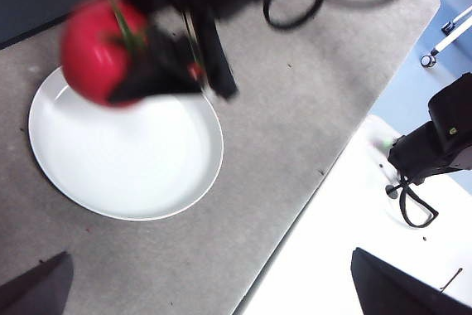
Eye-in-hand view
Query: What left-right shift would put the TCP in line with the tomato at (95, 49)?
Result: About 8.2cm to the left, I think.
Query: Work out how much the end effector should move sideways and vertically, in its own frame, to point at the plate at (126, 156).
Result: You'd move 8.6cm to the left and 4.6cm down.
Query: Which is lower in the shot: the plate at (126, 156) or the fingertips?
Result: In the shot, the fingertips appear lower than the plate at (126, 156).
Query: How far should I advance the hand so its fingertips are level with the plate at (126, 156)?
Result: That'd be 24.5cm.
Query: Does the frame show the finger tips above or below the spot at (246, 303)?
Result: In the frame, the finger tips are above the spot at (246, 303).
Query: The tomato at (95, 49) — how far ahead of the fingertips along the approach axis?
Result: Still 16.7cm.
